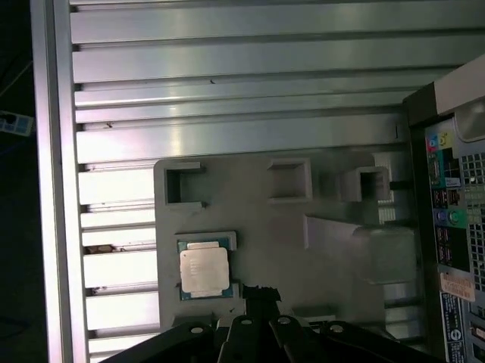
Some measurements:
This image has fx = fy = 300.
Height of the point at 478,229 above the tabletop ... 62 mm.
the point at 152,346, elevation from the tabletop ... 193 mm.
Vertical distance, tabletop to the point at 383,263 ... 141 mm.
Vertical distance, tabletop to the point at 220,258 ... 17 mm.
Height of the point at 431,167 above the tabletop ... 20 mm.
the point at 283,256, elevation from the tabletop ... 0 mm.
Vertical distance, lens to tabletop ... 292 mm.
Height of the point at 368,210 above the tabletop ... 0 mm.
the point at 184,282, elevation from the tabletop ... 16 mm.
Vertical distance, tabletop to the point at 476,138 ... 72 mm.
